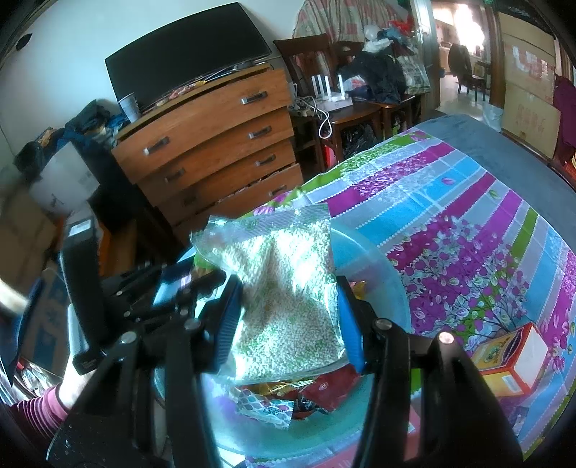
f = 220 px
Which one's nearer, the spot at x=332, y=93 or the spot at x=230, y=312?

the spot at x=230, y=312

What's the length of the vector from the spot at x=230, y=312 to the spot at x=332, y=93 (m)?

approximately 1.438 m

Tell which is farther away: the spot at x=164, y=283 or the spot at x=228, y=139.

the spot at x=228, y=139

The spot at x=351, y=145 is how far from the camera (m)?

approximately 1.212 m

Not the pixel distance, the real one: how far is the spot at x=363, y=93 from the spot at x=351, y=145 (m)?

approximately 0.407 m

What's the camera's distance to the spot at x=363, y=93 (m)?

approximately 1.185 m

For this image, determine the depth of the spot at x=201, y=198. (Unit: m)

approximately 1.060 m

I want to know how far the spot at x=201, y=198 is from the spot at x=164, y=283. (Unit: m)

approximately 0.924 m

